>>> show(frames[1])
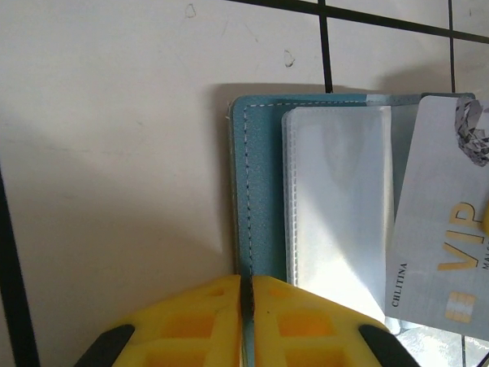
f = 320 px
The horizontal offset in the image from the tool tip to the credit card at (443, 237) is 7.4cm right.
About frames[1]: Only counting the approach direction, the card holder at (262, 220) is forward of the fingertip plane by 0.8cm.
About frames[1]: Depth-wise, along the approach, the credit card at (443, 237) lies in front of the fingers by 2.7cm.
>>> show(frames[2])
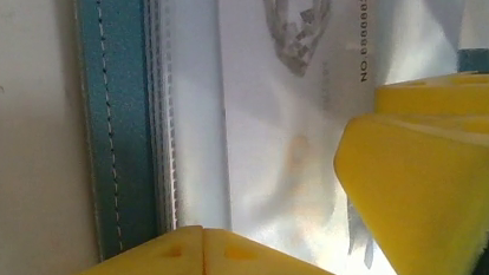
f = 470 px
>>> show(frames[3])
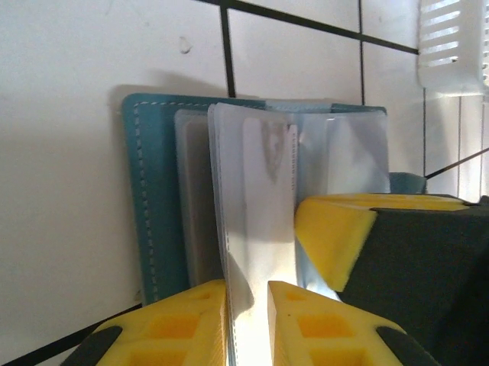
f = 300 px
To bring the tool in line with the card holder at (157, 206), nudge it left.
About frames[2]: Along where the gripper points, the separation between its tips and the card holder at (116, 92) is 0.7cm.
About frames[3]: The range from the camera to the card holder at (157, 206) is 9.3cm.
